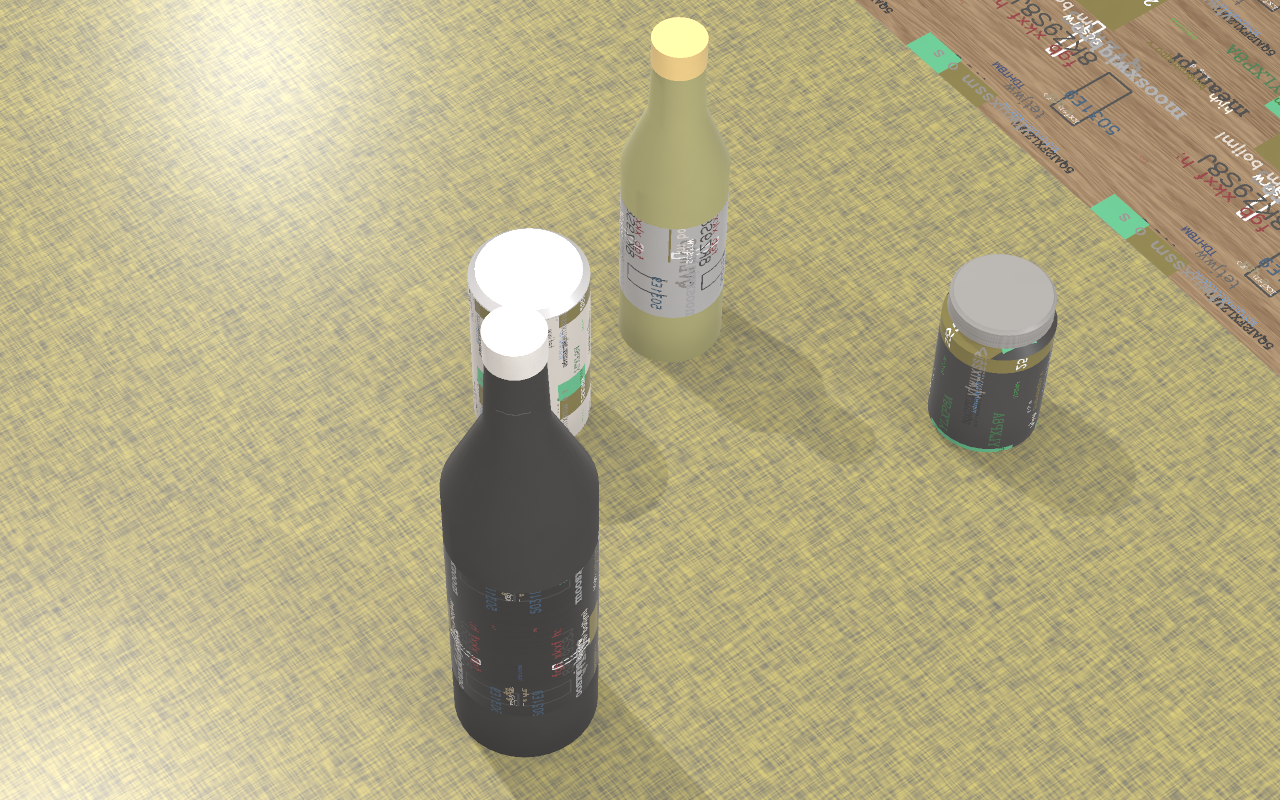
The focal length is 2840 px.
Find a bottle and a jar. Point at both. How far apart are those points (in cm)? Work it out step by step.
Bottle: at (521, 554), depth ≈ 133.2 cm
Jar: at (993, 353), depth ≈ 153.1 cm
Offset in the image plane ≈ 26.5 cm
Depth offset = 153.1 - 133.2 = 19.9 cm
Straight-line distance = √(offset in the image plane² + depth offset²) = √(26.5² + 19.9²) = 33.1 cm
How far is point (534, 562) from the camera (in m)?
1.34
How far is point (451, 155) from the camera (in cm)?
173.8
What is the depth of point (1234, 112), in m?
3.08
